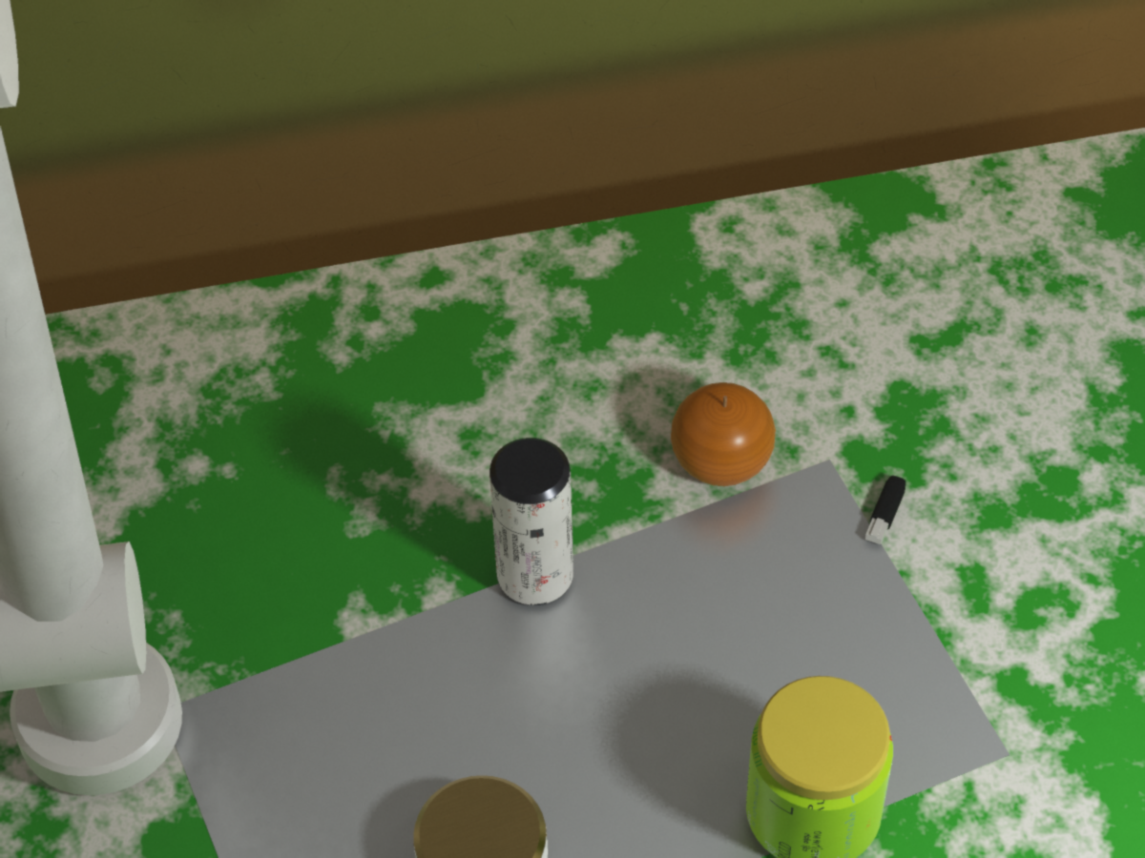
Question: Tell me how far it is between the can at pixel column 531, row 520 and the jar at pixel column 819, row 769.
Answer: 0.26m.

Question: What depth would a depth sensor at the camera report for pixel column 905, row 371?
Answer: 1.83m.

Question: Determine the distance from pixel column 96, row 714 to the plug at pixel column 885, row 508.
Answer: 0.56m.

Question: I need to know: is the jar at pixel column 819, row 769 over 3m from the camera?
Answer: No.

Question: Estimate the distance that separates pixel column 263, row 558 and pixel column 58, row 507.
Answer: 0.30m.

Question: how far away is pixel column 727, row 339 from the camera in this shot
Answer: 1.85m.

